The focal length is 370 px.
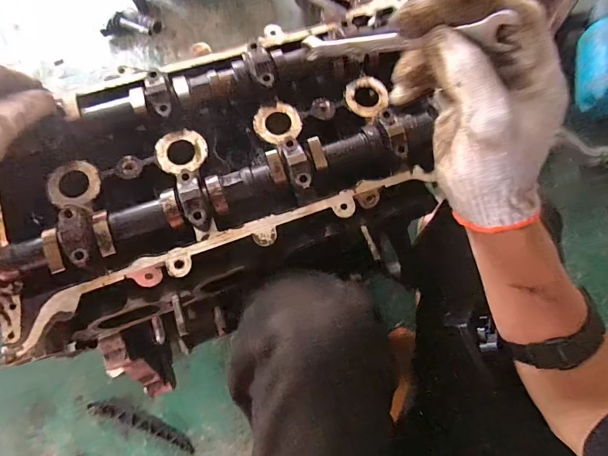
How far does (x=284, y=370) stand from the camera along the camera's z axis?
28.1cm

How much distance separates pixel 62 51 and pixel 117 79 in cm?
90.8

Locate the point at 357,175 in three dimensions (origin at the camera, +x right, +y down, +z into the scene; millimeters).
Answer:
(47, -46, 318)

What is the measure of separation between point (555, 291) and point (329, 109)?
0.231 meters

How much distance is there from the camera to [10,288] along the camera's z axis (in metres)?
0.290

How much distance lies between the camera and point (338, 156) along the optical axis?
0.312 meters

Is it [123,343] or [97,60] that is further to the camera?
[97,60]

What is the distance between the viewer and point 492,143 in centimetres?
18.9

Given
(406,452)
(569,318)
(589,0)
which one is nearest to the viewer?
(569,318)

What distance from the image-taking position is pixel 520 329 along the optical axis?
0.930 feet

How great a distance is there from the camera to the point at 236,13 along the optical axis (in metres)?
1.007

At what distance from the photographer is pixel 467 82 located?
0.183 metres

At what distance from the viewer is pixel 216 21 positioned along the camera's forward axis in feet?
3.307

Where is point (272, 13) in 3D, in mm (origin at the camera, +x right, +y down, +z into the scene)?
(-83, -586, 986)

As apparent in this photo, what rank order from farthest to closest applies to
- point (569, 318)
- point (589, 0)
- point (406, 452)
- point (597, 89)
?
point (589, 0) > point (597, 89) > point (406, 452) > point (569, 318)

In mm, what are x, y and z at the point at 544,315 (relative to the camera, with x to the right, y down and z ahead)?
(175, 63, 265)

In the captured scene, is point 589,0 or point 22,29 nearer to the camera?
point 589,0

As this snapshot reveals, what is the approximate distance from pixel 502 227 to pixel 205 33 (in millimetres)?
1018

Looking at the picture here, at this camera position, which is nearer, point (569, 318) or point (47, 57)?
point (569, 318)

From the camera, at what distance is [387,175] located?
32.2cm

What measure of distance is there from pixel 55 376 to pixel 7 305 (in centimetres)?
62.6

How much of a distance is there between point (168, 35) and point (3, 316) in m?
0.939

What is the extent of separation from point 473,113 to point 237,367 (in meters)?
0.247
